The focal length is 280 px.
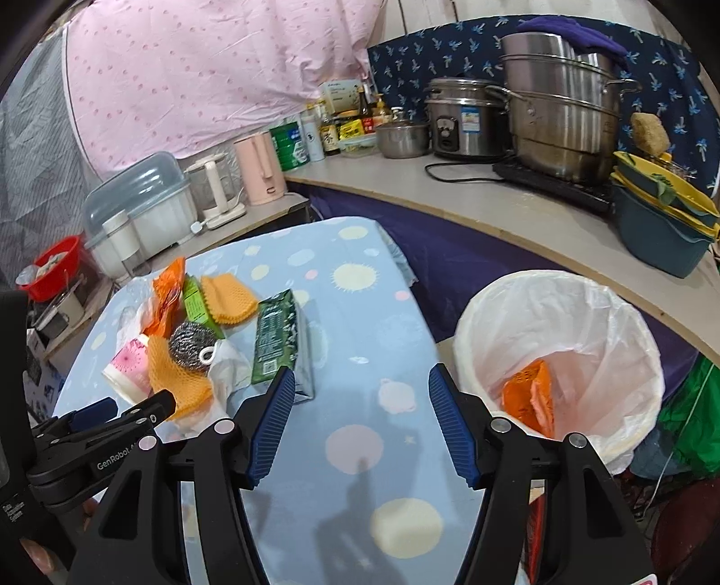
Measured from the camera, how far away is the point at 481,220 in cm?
40.2

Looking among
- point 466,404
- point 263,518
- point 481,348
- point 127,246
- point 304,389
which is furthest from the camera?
point 127,246

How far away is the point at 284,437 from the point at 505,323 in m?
0.303

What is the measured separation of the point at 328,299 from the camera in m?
0.362

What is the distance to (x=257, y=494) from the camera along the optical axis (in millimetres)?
182

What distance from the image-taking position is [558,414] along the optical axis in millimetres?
347

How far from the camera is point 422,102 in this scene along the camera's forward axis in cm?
96.1

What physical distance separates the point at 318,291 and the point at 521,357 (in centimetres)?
32.1

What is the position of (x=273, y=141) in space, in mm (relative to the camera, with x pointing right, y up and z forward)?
(-321, 589, 860)

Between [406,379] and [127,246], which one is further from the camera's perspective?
[127,246]

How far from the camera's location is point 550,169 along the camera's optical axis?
0.426m

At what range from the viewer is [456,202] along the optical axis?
1.549 ft

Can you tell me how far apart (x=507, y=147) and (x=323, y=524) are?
3.062ft

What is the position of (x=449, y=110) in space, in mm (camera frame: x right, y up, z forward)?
(241, 528, 606)

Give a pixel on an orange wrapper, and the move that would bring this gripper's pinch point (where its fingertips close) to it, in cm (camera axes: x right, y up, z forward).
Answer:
(529, 396), offset (24.7, -10.3, 21.5)

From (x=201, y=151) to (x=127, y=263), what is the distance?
504 mm

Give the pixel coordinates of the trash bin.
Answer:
(477, 333)

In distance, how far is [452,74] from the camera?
743 millimetres

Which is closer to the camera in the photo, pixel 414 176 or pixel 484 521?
pixel 484 521
